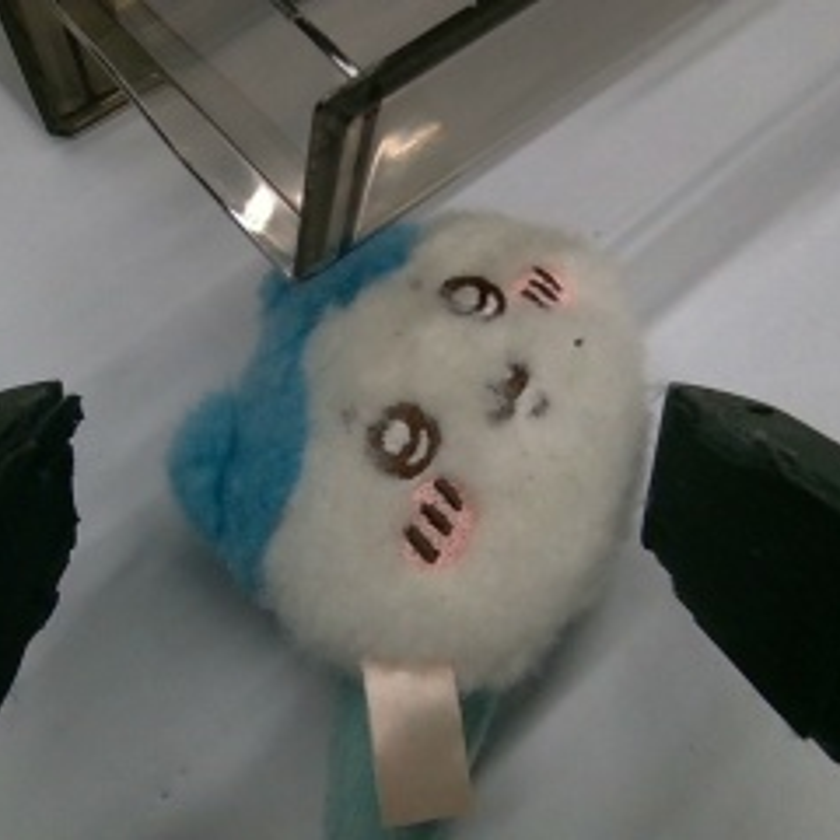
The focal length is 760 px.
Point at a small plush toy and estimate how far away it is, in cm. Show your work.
Location: (407, 467)
Edges: (257, 597), (641, 428)
Span in the image = √((641 − 257)² + (597 − 428)²) = 420 px
Actual span ≈ 4.9 cm
Distance = focal length × actual span ÷ span in the image = 760 × 4.9 ÷ 420 = 8.9 cm
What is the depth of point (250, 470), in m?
0.091
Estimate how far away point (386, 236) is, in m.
0.100
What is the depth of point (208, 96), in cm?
9.8
